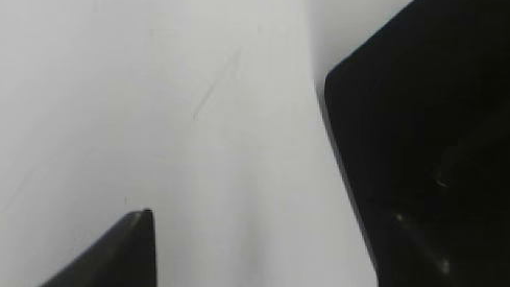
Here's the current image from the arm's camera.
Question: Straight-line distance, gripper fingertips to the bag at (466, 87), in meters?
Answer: 0.108 m

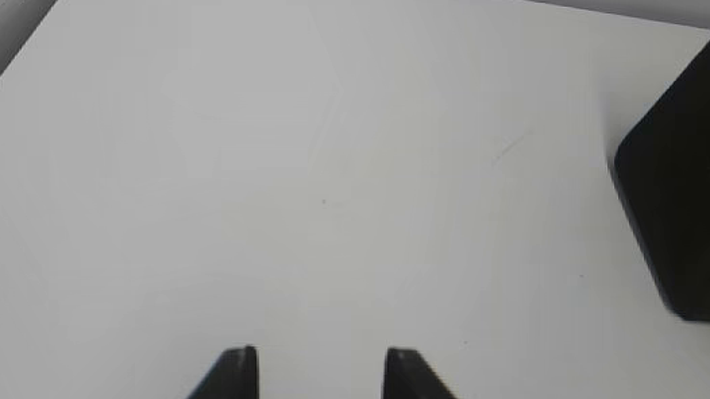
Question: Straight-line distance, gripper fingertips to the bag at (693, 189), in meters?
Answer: 0.377 m

